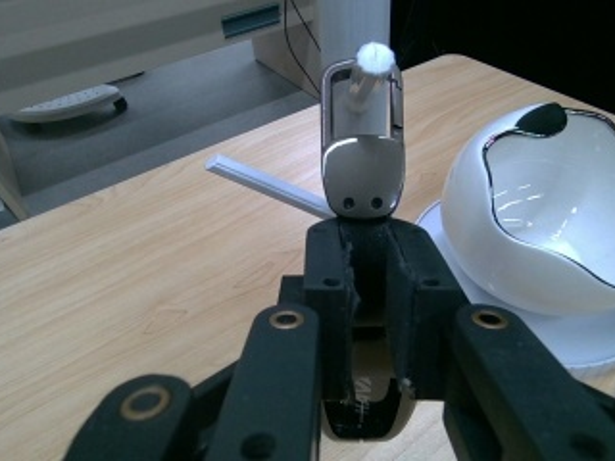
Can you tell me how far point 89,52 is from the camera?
1.19m

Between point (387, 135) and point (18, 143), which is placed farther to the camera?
point (18, 143)

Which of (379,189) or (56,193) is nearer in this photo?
(379,189)

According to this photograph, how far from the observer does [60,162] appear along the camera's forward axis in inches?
62.02

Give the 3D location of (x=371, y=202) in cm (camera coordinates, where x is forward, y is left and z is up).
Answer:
(11.1, -1.7, 0.7)

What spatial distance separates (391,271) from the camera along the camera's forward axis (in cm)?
9.5

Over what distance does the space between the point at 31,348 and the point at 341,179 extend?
0.958ft

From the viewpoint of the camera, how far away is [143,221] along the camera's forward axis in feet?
1.25

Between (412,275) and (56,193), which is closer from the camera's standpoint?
(412,275)

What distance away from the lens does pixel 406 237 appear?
10.1 centimetres

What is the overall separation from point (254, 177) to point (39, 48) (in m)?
1.27

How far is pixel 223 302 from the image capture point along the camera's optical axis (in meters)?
0.31

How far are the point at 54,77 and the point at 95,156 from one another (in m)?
0.44

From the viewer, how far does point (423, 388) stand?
8.2cm

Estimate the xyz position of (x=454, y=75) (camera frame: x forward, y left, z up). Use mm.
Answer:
(537, -192, 202)

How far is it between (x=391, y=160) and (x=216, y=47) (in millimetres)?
1447

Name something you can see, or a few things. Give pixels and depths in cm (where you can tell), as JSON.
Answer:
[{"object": "white-tipped peg", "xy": [375, 54]}, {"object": "white bowl", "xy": [575, 219], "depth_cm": 29.1}, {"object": "silver metal clip", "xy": [366, 162], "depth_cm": 10.2}]

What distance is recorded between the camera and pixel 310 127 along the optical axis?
1.549ft
